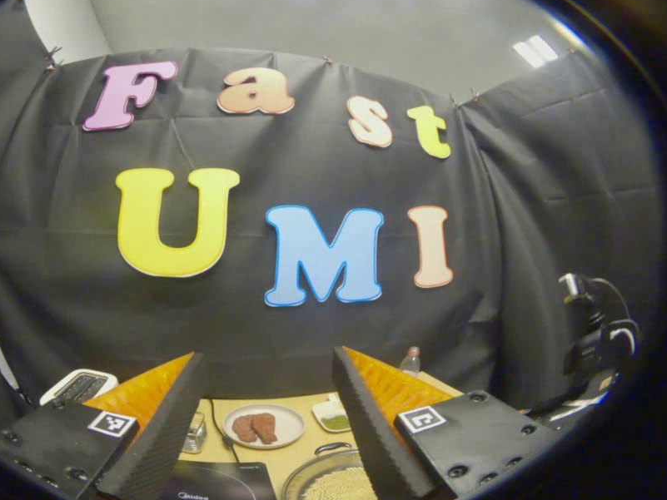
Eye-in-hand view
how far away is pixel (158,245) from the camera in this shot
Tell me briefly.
Pixel (158,245) appears at a camera distance of 58.4 cm.
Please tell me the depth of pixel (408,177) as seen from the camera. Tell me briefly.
The distance from the camera to pixel (408,177) is 92.1 cm.
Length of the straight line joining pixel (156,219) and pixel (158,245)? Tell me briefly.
The Euclidean distance from pixel (156,219) to pixel (158,245) measures 8.3 cm.
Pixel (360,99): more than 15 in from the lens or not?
Yes
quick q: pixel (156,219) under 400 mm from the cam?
No
